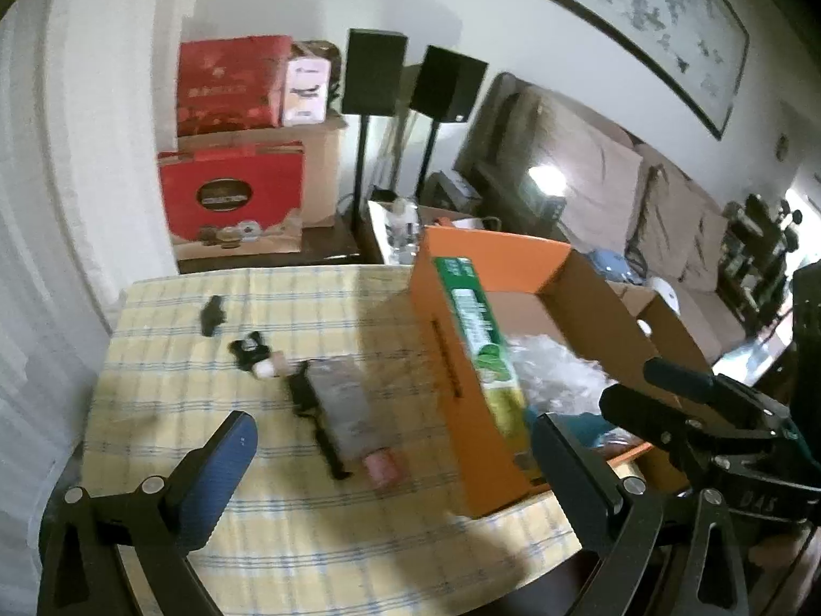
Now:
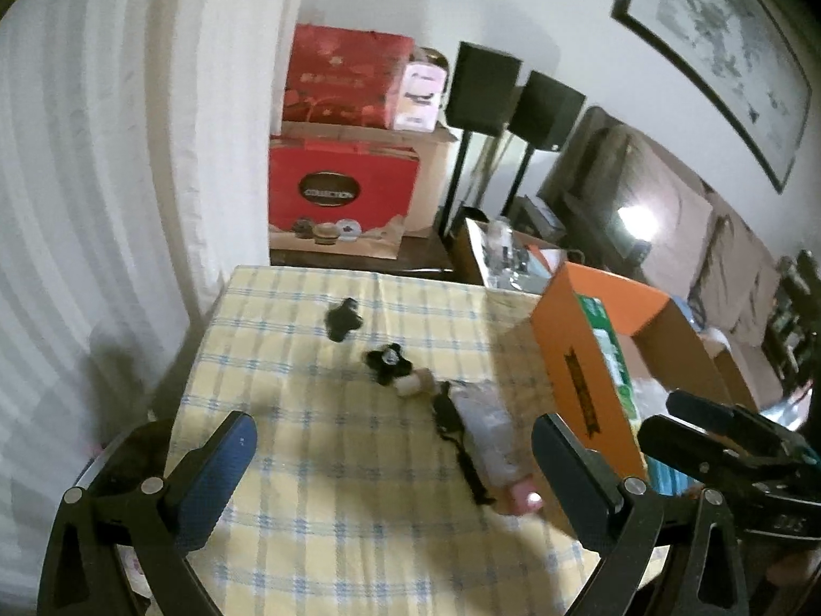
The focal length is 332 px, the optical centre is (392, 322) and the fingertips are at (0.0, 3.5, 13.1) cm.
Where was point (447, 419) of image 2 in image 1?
[302, 397]
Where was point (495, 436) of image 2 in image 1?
[342, 409]
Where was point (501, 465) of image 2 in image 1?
[349, 437]
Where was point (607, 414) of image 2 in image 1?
[465, 376]
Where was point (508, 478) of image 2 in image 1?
[357, 450]
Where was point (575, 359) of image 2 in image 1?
[438, 324]
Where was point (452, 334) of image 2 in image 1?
[318, 316]
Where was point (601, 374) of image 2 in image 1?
[454, 336]
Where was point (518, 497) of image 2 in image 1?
[372, 469]
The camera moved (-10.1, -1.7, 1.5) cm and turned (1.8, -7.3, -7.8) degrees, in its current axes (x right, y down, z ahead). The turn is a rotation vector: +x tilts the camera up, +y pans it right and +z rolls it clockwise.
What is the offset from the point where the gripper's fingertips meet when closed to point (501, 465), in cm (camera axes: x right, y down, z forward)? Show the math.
Same point in image 1: (349, 437)
Lens distortion: too large to triangulate
Depth by eye ≈ 23.7 cm
Right of the camera ≈ 8.7 cm
Down from the camera ≈ 11.4 cm
From the fingertips = (right, down, depth) - fingertips = (8.7, 11.4, 23.7) - (0.0, 3.5, 13.1) = (8.7, 7.9, 10.6) cm
If I closed now, would that point be between the fingertips? no
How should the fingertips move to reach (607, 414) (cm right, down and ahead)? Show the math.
Same point in image 1: (465, 376)
Lens distortion: too large to triangulate
Depth by eye ≈ 23.3 cm
Right of the camera ≈ 18.4 cm
Down from the camera ≈ 7.8 cm
From the fingertips = (right, down, depth) - fingertips = (18.4, 7.8, 23.3) - (0.0, 3.5, 13.1) = (18.4, 4.3, 10.2) cm
If I closed now, would that point be between the fingertips? no
